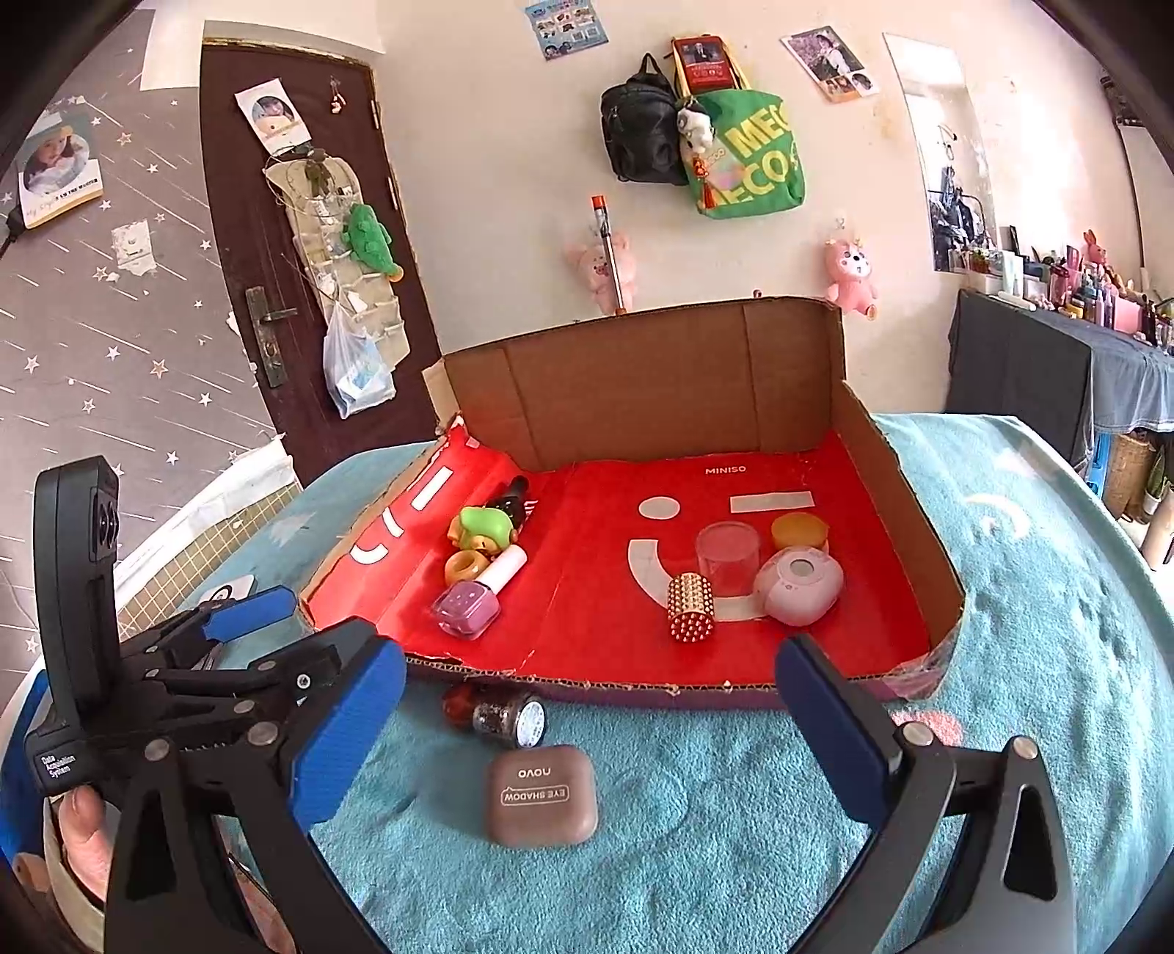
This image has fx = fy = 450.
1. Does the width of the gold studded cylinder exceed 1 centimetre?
yep
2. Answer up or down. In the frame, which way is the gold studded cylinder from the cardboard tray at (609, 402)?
down
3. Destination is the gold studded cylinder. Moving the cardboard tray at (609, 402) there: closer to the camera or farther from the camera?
closer
